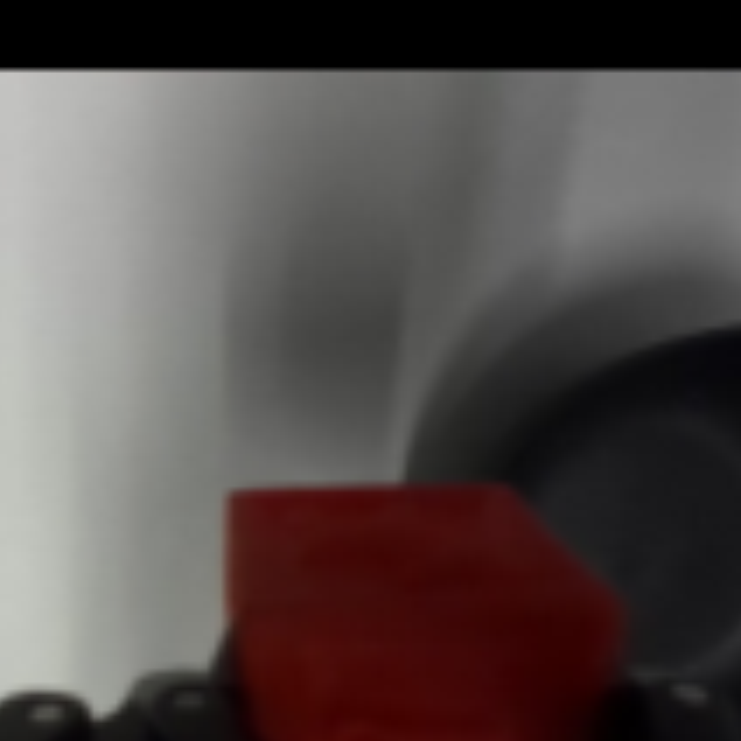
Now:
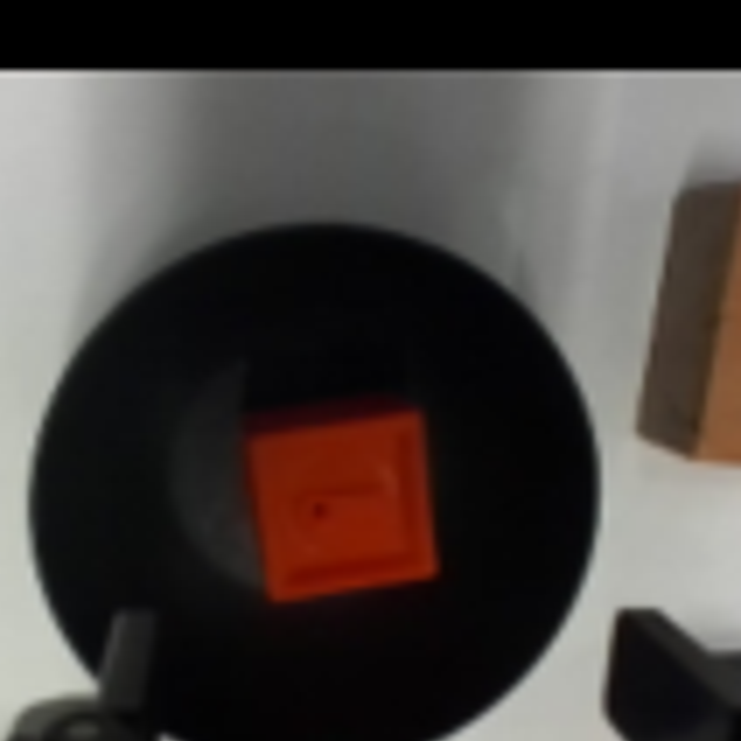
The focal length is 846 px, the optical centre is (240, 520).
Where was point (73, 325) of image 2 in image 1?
[421, 399]
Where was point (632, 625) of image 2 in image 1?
on the gripper
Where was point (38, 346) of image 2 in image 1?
[382, 420]
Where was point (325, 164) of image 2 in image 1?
[703, 242]
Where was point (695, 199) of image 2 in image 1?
out of view
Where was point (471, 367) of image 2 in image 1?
out of view
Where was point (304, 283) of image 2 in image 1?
[696, 368]
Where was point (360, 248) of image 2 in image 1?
out of view
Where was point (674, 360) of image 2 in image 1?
out of view
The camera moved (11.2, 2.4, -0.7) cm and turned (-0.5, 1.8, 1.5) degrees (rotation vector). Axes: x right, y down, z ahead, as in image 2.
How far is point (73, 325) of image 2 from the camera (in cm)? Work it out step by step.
Same point in image 1: (421, 399)
Lens distortion: small
Without the rotation = (421, 399) rotated by (0.5, -1.8, -1.5) degrees = (390, 388)
Parallax in x = 390 - 73 = 317 px
Pixels from centre = 390 - 240 = 150 px
Depth = (focal length * move right - pixels from centre * move ahead) / parallax = (846 * 11.2 - 150 * (-0.7)) / 317 = (9475.2 - (-105)) / 317 = 9580.2 / 317 = 30.2 cm
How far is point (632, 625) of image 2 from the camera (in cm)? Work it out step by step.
Same point in image 1: it moves with the camera, so can't triangulate
Estimated depth: about 14.4 cm
